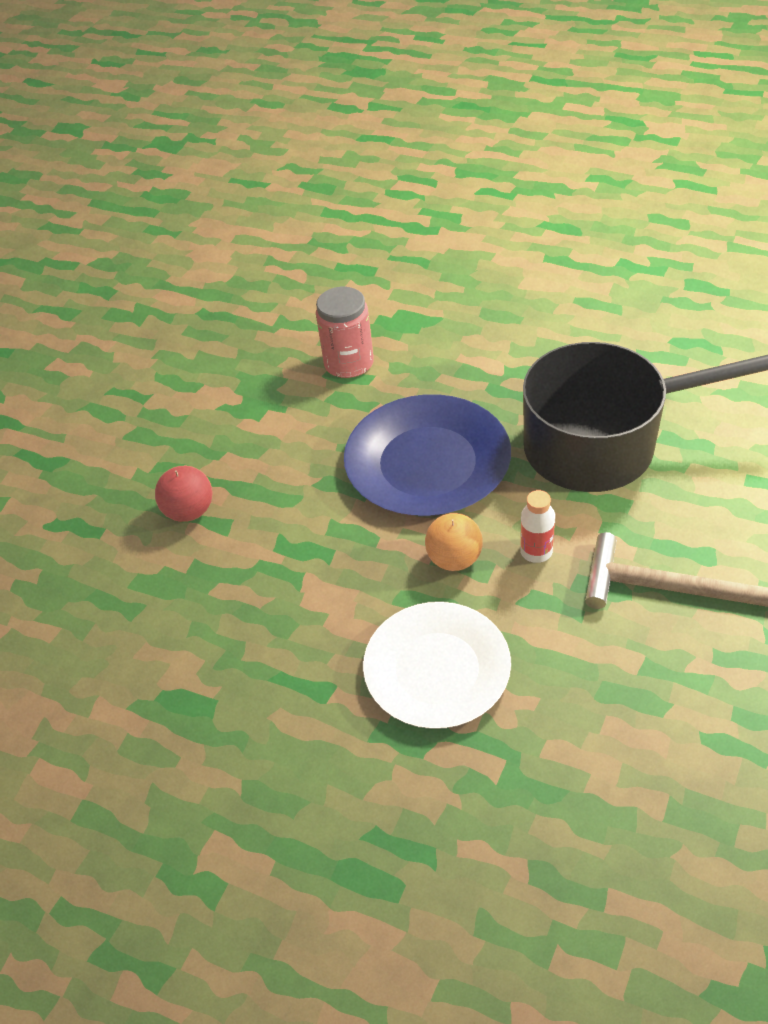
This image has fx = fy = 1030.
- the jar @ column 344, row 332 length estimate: 14 cm
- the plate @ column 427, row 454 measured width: 25 cm
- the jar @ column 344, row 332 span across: 8 cm
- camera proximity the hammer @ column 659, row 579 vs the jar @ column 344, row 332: the hammer
